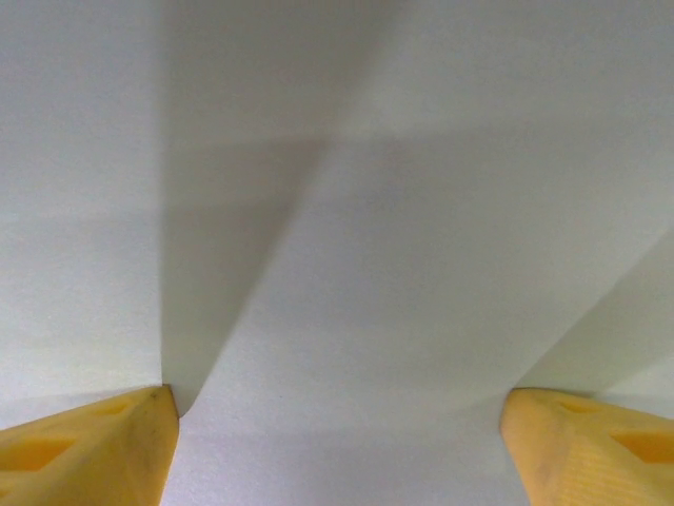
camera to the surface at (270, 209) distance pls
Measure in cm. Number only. 7.2
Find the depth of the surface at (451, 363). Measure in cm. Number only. 8.6
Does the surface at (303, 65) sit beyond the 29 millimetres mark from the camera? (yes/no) Yes
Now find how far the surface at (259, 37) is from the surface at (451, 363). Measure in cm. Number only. 7.0
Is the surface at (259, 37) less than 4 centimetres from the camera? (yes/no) No
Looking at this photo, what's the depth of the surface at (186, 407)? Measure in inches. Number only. 3.8
